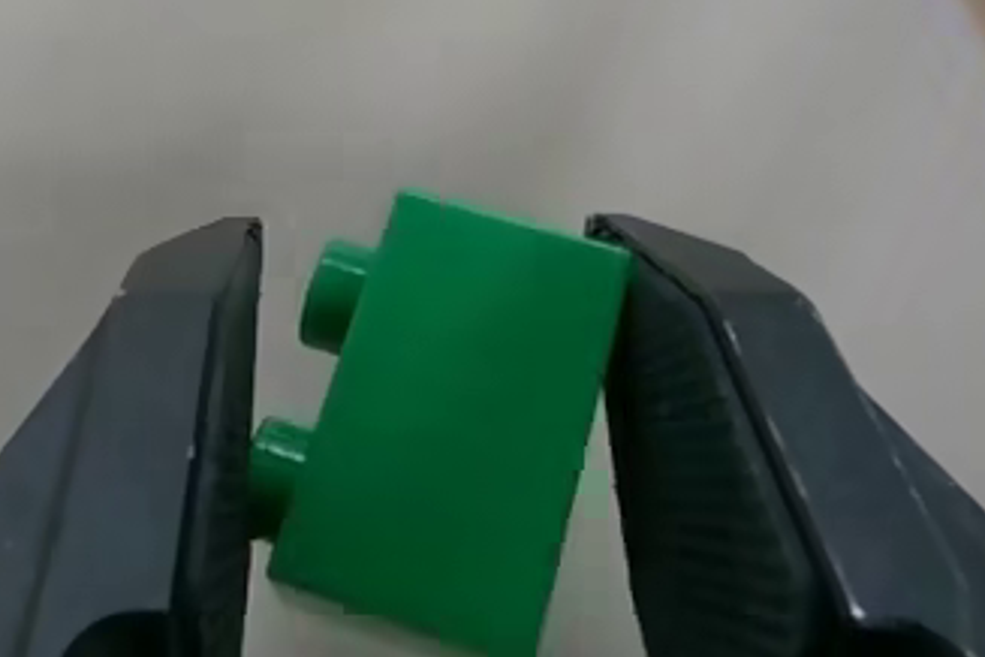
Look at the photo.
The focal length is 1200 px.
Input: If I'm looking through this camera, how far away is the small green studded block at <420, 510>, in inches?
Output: 3.2 inches
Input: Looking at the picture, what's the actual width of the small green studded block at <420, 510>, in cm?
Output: 1.8 centimetres
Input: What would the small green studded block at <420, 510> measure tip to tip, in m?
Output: 0.029 metres
